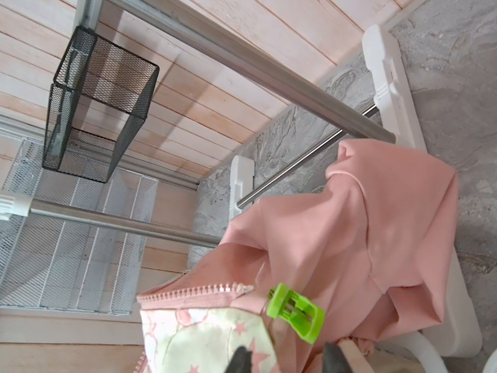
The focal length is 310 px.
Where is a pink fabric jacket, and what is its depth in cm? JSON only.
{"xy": [356, 244], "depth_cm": 18.0}
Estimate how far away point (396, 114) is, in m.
0.37
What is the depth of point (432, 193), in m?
0.20
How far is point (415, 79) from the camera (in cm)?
40.7
